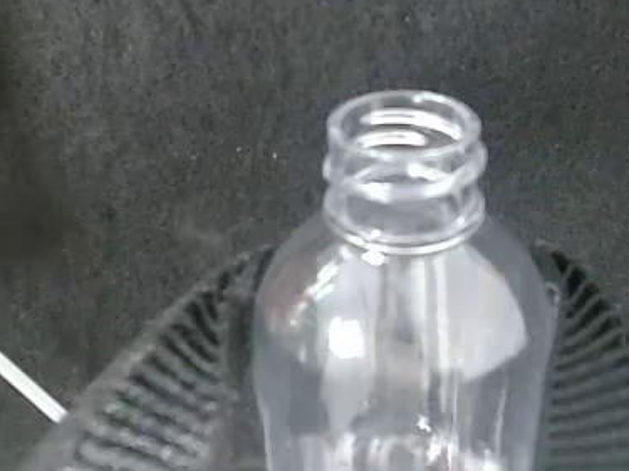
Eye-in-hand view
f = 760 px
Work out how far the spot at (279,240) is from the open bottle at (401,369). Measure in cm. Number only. 8.5
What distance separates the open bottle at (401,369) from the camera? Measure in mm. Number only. 104
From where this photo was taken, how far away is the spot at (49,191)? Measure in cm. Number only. 19.3
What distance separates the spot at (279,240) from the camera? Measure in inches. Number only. 7.3
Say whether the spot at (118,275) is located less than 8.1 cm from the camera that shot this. nope
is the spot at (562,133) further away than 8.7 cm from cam yep
